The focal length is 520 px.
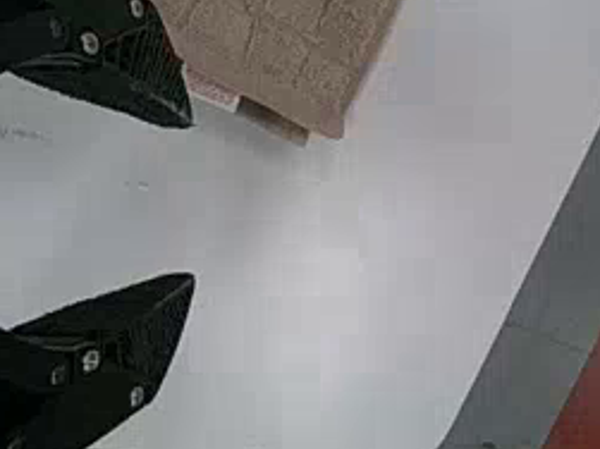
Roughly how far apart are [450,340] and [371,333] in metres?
0.07

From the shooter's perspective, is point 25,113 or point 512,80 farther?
point 512,80

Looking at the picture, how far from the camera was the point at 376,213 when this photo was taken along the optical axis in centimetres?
30.2

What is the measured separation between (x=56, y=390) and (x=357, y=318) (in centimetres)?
21.6

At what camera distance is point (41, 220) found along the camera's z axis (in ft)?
0.79

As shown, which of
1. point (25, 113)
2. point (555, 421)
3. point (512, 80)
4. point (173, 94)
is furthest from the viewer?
point (555, 421)

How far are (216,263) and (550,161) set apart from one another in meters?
0.23

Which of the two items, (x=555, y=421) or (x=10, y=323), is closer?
(x=10, y=323)

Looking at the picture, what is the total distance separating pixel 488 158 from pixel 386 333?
0.428ft

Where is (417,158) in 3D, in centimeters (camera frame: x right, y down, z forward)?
(7.0, -3.9, 30.1)

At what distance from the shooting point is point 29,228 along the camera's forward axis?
241mm

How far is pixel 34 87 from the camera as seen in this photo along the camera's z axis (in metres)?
0.22

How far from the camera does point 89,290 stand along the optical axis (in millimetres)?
258

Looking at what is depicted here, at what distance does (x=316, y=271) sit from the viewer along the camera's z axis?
299mm

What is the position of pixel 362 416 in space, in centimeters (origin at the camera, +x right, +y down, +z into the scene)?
(4.2, 12.7, 34.7)

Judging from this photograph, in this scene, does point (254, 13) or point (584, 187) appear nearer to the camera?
point (254, 13)

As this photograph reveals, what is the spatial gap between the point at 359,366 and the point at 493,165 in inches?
6.12

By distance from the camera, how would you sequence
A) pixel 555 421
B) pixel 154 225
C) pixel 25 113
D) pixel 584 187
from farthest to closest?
pixel 555 421, pixel 584 187, pixel 154 225, pixel 25 113

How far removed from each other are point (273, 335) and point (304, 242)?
5.7cm

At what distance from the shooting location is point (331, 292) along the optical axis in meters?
0.31

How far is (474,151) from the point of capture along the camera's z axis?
0.31m

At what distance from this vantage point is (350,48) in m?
0.25

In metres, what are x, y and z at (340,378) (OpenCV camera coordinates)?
(0.027, 0.097, 0.330)
